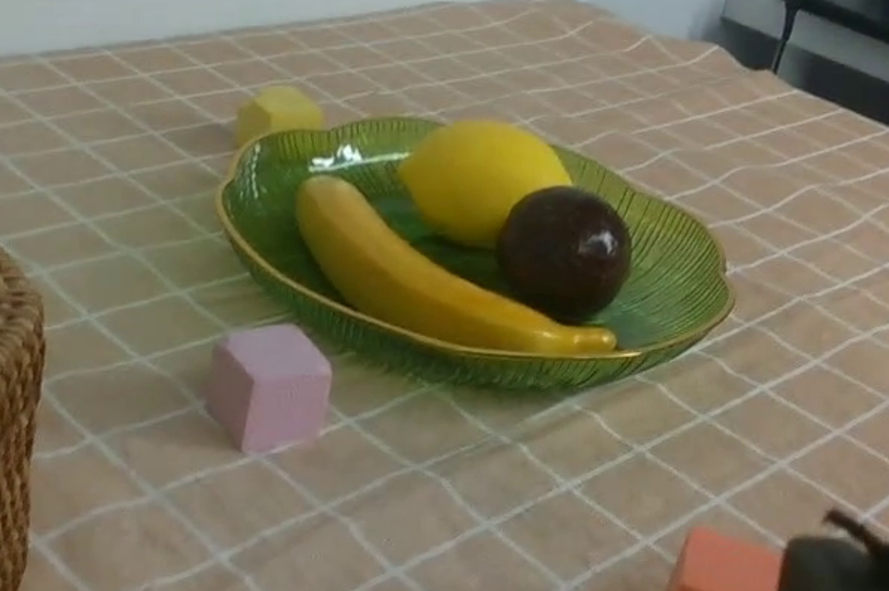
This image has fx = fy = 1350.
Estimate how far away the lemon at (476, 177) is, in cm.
68.0
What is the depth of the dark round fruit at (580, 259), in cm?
60.9
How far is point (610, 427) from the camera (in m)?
0.59
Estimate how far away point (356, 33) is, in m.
1.05
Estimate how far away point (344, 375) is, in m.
0.59
